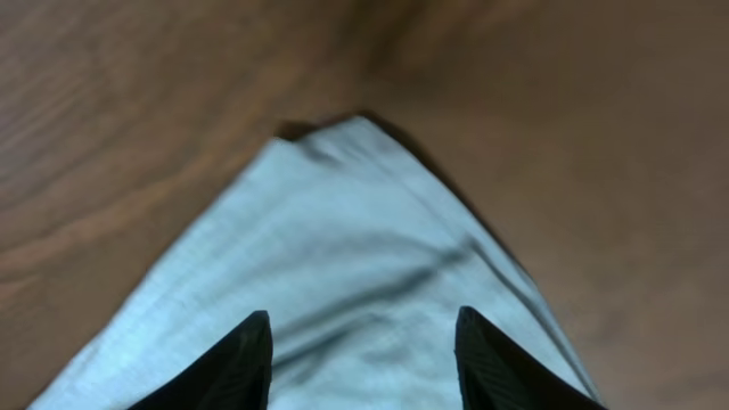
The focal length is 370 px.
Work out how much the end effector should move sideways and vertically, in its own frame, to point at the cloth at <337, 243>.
Left 14 millimetres, down 35 millimetres.

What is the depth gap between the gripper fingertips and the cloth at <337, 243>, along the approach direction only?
About 108 millimetres.

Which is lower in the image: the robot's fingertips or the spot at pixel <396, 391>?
The spot at pixel <396, 391>.

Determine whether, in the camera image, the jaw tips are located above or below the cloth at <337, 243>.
Below.

